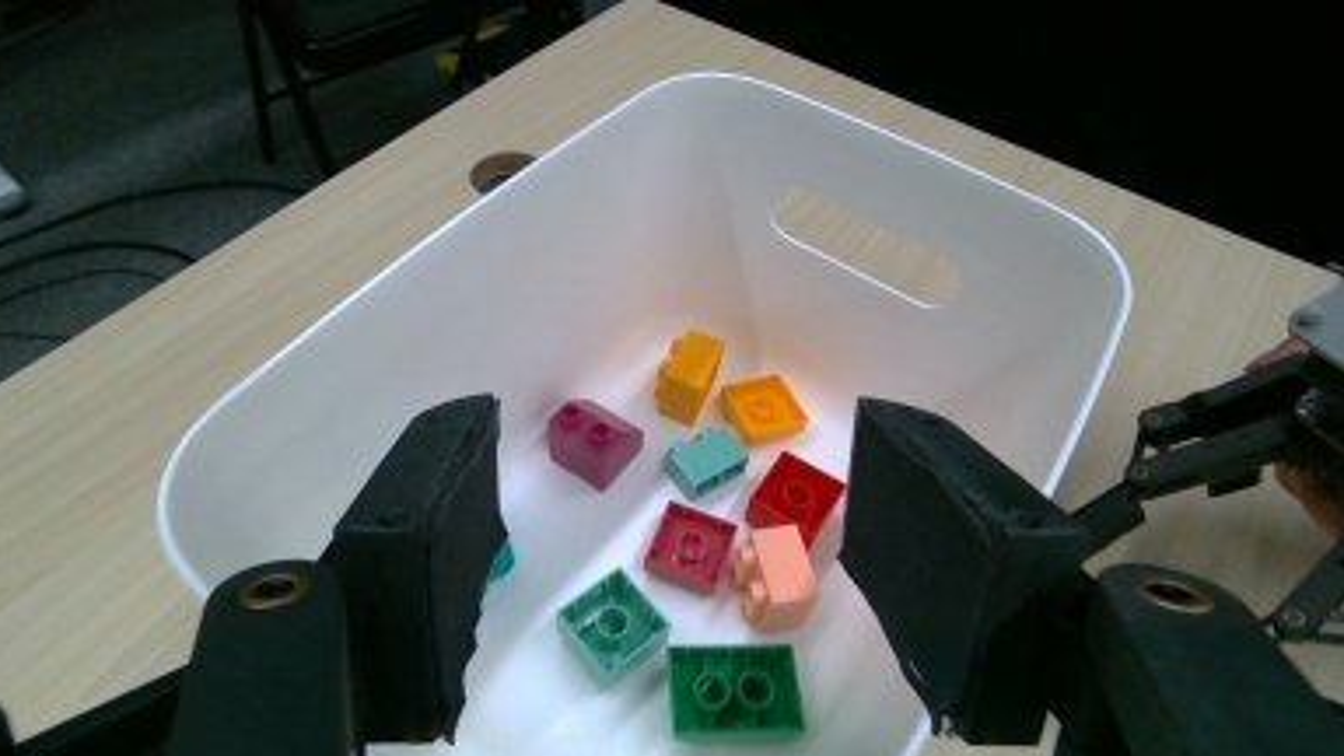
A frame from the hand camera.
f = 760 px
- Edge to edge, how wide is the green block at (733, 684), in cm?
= 3.3
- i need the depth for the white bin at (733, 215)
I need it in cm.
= 33.8
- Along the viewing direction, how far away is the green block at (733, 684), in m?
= 0.283
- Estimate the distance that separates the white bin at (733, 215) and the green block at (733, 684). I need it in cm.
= 19.8
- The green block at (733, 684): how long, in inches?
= 1.9
